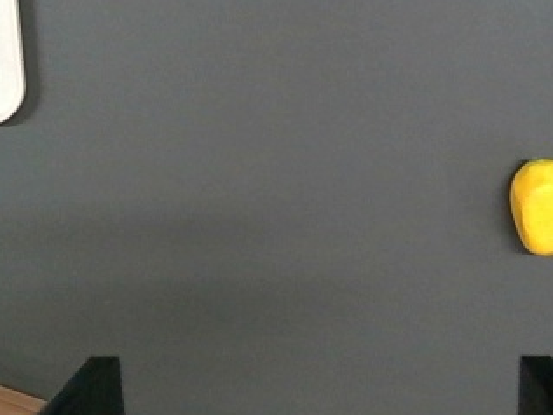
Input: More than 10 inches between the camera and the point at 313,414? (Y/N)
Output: Y
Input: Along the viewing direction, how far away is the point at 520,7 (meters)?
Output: around 0.517 meters
